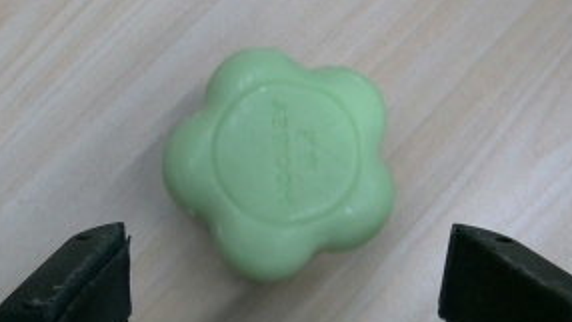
- In the real world, how wide is the pale green flower-shaped soap bar at [275, 171]? I need it in inches.
- 2.4 inches
- How far from the camera would you say the pale green flower-shaped soap bar at [275, 171] is? I need it in inches.
- 4.4 inches
